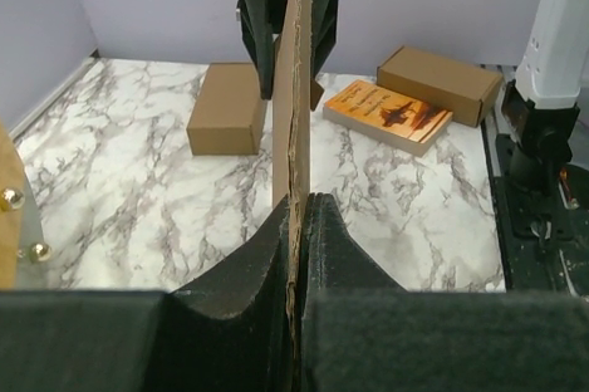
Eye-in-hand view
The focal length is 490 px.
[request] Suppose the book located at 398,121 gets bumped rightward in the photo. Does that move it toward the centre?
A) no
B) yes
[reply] A
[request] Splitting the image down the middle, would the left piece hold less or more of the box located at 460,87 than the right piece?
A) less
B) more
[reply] A
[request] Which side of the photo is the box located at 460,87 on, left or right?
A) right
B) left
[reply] A
